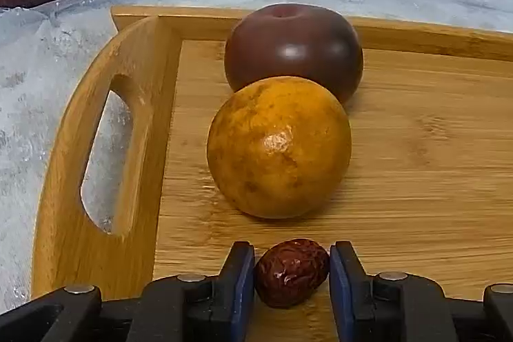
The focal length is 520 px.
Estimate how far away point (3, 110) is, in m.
0.238
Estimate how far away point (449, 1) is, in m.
0.430
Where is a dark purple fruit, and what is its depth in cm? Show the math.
Pixel: (280, 38)
Edges: (226, 42), (362, 58)
Apparent size = sqrt((362 - 226)^2 + (58 - 42)^2) = 137 px
Actual size ≈ 6.3 cm
Distance from the camera = focal length * actual size / apparent size = 520 * 6.3 / 137 = 23.9 cm
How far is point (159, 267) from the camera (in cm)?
17.1
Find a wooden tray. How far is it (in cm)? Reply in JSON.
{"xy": [478, 176], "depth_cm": 23.0}
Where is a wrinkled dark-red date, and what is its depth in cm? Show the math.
Pixel: (291, 269)
Edges: (262, 299), (317, 244)
Apparent size = sqrt((317 - 262)^2 + (299 - 244)^2) = 78 px
Actual size ≈ 2.5 cm
Distance from the camera = focal length * actual size / apparent size = 520 * 2.5 / 78 = 16.7 cm
